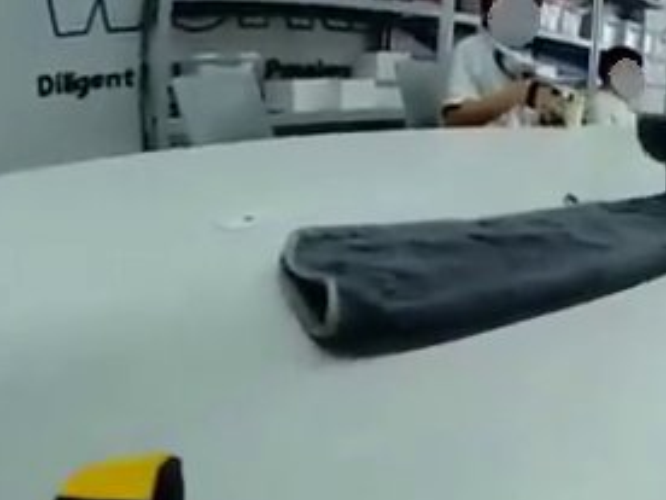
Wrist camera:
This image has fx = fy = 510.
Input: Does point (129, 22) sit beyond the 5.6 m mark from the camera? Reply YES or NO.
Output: NO
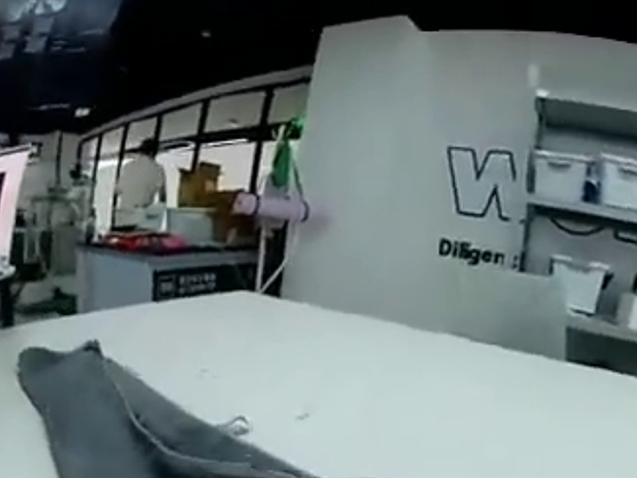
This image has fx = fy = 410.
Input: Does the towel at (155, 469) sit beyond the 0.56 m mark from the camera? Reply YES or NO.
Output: NO
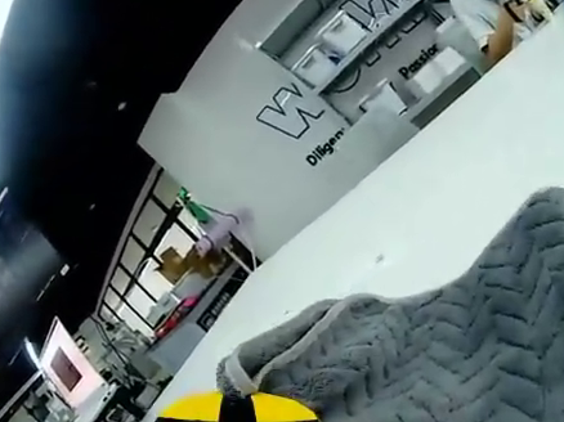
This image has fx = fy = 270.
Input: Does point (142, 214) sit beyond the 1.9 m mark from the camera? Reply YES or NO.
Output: YES
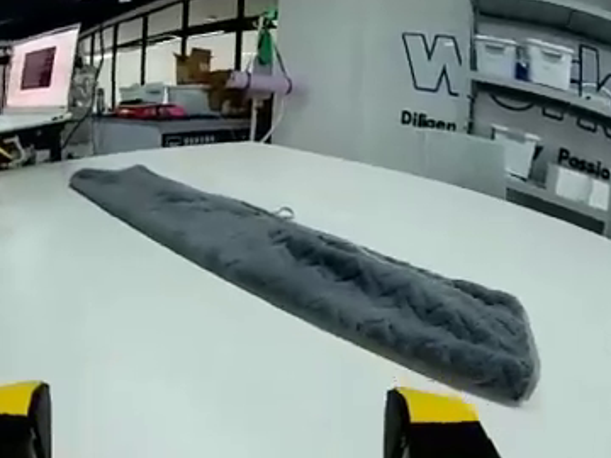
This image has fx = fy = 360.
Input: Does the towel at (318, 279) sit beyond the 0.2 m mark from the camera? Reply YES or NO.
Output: YES
